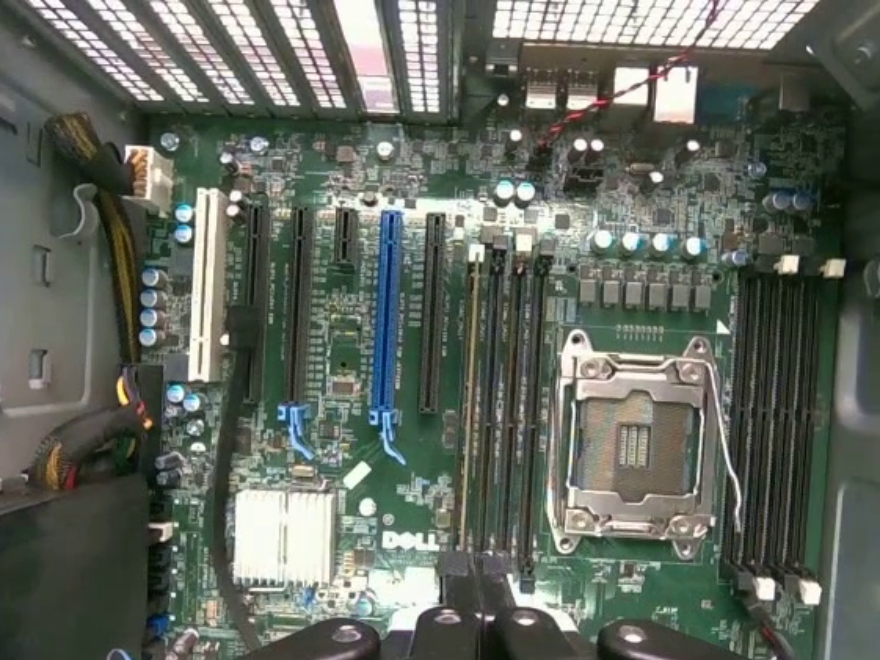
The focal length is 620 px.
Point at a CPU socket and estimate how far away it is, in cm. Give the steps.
Pixel: (632, 438)
Edge pixels: (628, 537), (638, 355)
Size in pixels = √((638 - 628)² + (537 - 355)²) = 182 px
Physical size ≈ 8.4 cm
Depth = focal length · physical size / size in pixels = 620 · 8.4 / 182 = 28.6 cm
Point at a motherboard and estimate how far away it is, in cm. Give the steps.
Pixel: (521, 333)
Edge pixels: (169, 399), (831, 393)
Size in pixels = √((831 - 169)² + (399 - 393)²) = 662 px
Physical size ≈ 30.7 cm
Depth = focal length · physical size / size in pixels = 620 · 30.7 / 662 = 28.8 cm
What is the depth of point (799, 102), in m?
0.26
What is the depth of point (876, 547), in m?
0.26
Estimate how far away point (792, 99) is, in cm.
26.1
